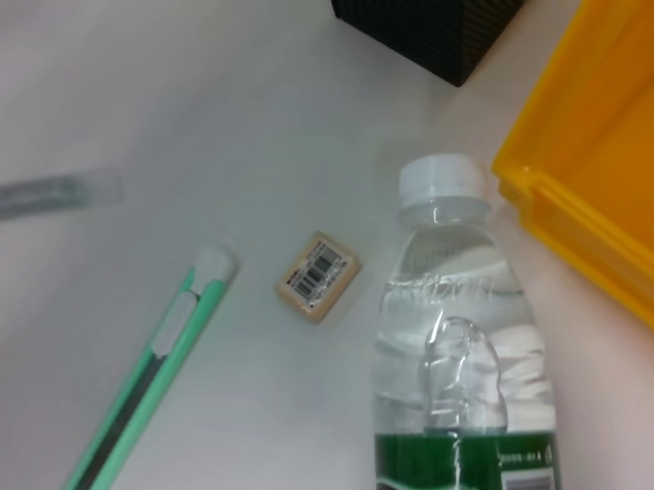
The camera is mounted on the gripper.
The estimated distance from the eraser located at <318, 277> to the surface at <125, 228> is 9.6 cm.
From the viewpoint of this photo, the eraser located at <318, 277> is 25.1 cm away.
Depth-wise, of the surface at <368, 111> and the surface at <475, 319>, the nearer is the surface at <475, 319>.
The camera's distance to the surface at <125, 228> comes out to 28.3 cm.
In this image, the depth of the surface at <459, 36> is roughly 23.8 cm.
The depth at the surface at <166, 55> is 30.3 cm.
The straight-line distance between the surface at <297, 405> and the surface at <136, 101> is 16.4 cm.
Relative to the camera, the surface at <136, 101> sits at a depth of 29.9 cm.
